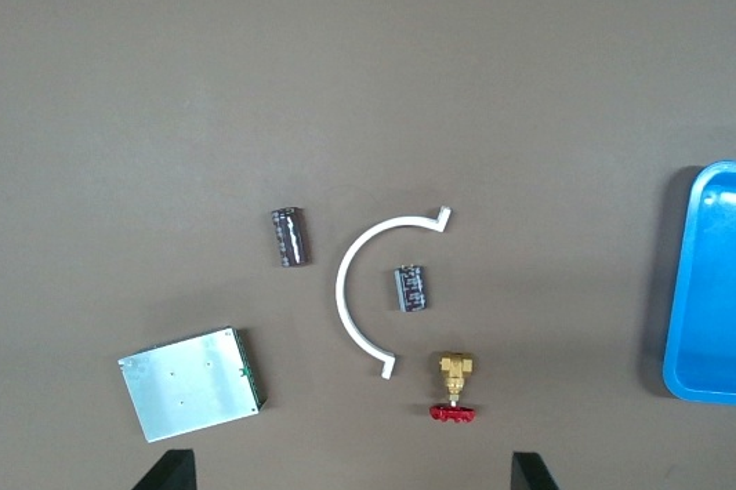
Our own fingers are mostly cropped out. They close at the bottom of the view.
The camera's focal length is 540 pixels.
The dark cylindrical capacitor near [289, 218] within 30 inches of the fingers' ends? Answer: yes
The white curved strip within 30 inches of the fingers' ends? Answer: yes
